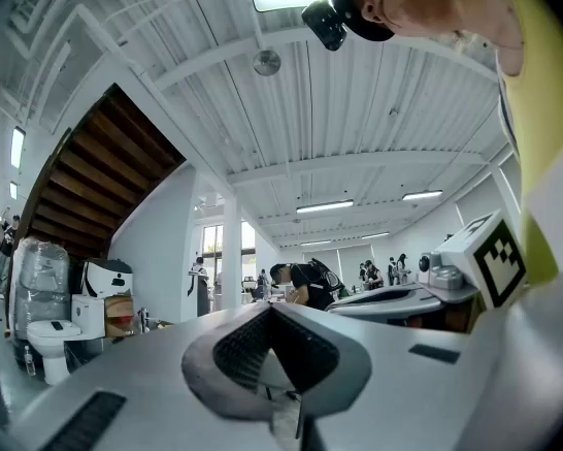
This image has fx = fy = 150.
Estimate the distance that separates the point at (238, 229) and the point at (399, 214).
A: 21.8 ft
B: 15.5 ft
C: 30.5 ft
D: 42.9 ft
B: 15.5 ft
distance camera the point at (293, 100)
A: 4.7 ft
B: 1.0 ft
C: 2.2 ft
A: 4.7 ft
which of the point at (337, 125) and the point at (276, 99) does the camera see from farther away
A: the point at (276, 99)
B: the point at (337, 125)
B: the point at (337, 125)
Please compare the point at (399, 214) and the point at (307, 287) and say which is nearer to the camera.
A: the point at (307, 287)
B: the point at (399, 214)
A: the point at (307, 287)
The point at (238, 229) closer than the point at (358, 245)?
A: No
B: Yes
B: Yes
